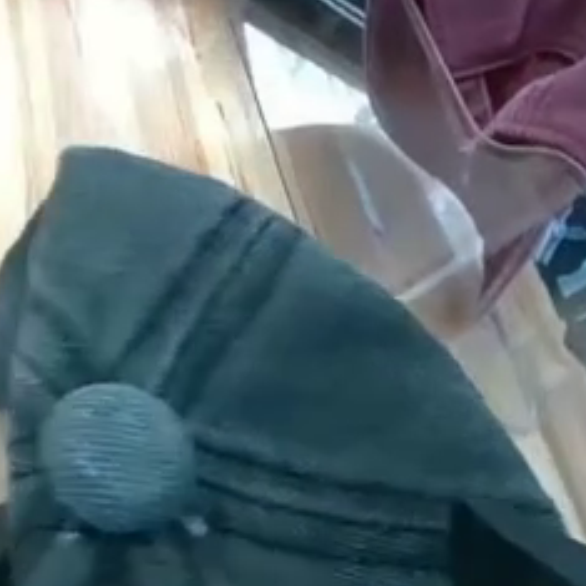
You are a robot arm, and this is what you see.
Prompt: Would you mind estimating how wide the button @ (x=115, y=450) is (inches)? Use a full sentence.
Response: A grasp on the button @ (x=115, y=450) requires a jaw opening of about 0.7 inches.

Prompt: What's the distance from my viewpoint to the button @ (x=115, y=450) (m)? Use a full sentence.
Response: The button @ (x=115, y=450) lies at roughly 0.088 metres from the camera.

